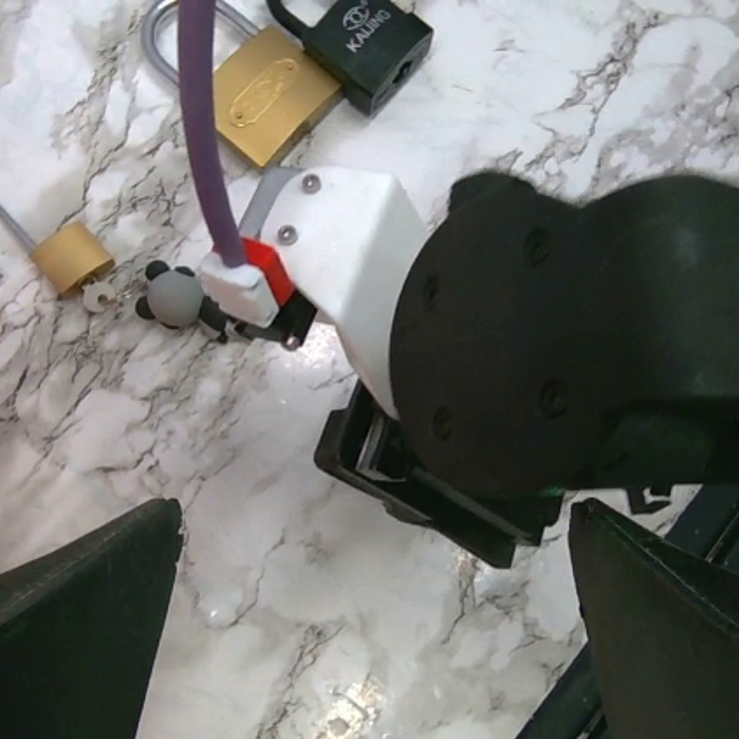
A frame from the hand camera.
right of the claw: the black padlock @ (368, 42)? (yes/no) no
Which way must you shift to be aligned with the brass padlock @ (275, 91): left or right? left
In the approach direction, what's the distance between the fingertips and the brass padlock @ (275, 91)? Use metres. 0.280 metres
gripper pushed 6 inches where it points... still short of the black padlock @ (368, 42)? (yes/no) yes
